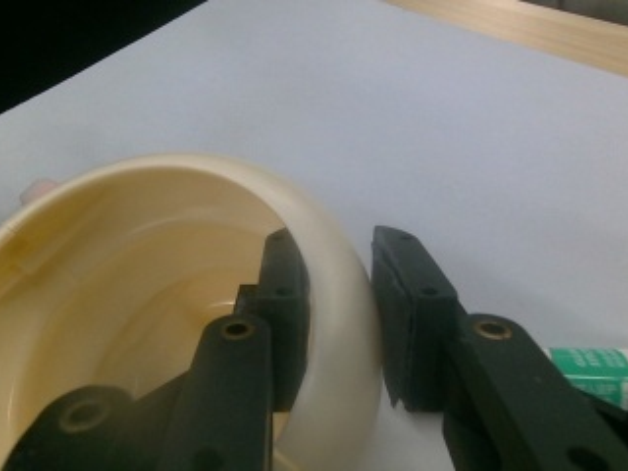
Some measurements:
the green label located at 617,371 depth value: 6 inches
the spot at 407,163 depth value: 11 inches
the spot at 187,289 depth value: 7 inches
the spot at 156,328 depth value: 7 inches
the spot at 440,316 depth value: 3 inches
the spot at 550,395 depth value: 2 inches
